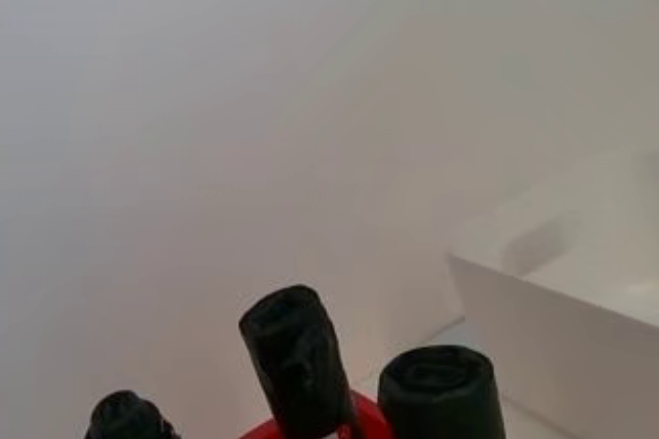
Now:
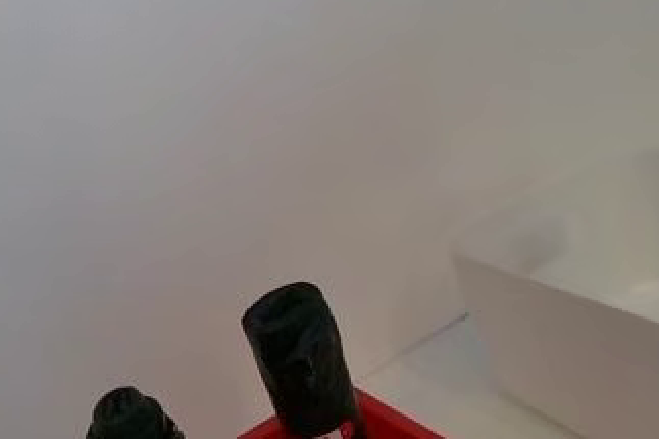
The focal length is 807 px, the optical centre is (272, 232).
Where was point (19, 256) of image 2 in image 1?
[16, 260]
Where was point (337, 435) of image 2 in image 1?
out of view
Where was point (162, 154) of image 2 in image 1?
[159, 157]
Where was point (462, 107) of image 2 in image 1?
[458, 110]
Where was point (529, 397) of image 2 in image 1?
[526, 399]
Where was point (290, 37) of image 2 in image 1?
[287, 41]
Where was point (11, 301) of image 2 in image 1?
[8, 305]
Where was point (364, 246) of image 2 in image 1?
[361, 249]
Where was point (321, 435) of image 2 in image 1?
out of view
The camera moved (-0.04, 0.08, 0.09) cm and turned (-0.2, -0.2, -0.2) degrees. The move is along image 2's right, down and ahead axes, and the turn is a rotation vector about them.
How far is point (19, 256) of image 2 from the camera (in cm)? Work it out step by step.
In image 1: (16, 260)
Lens distortion: small
With the camera's turn undone = (16, 260) rotated by (0.2, 0.2, 0.2) degrees = (19, 256)
Shift in x = 19 - 19 = 0 px, too small to triangulate
Depth ≈ 49.2 cm
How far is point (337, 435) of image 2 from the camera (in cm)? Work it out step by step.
In image 1: out of view, so can't triangulate
Depth ≈ 41.7 cm
